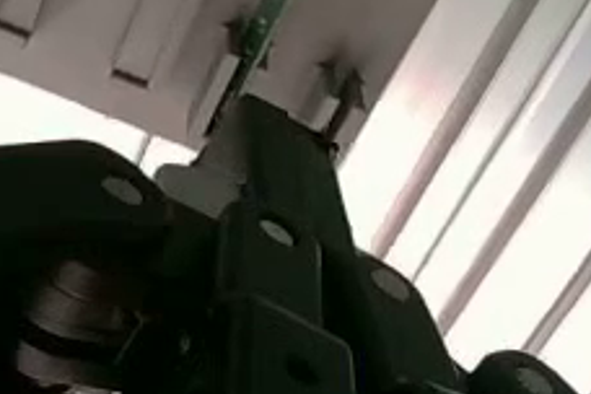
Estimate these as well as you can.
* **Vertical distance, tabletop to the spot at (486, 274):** 0.000 m
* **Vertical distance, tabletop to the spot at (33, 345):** 0.252 m
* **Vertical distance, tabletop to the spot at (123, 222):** 0.243 m
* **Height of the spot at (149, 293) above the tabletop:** 0.244 m
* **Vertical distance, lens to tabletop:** 0.339 m
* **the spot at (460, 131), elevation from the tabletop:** 0.000 m
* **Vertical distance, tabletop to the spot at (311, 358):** 0.261 m
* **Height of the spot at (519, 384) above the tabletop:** 0.243 m
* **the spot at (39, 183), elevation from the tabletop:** 0.243 m
